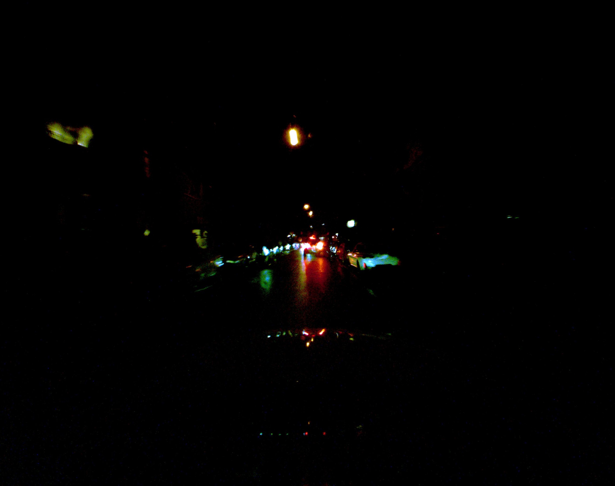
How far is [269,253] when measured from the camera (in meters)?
15.7

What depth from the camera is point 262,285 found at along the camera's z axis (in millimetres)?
8612

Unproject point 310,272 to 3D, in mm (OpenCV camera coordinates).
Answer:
(-55, 1560, 11943)

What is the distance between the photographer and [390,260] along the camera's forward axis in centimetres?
1004

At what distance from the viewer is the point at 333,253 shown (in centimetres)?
2067

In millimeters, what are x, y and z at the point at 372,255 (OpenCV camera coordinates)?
(2662, 618, 10087)

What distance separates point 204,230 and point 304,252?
935 cm

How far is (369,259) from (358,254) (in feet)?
2.99

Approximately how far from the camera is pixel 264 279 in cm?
1002

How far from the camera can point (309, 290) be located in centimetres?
746

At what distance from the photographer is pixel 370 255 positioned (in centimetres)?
1008

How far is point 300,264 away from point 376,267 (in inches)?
258

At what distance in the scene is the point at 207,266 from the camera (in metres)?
9.51

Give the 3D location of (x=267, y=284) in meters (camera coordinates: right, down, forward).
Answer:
(-1.74, 1.65, 8.96)

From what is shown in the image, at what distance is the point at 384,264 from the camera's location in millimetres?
9978
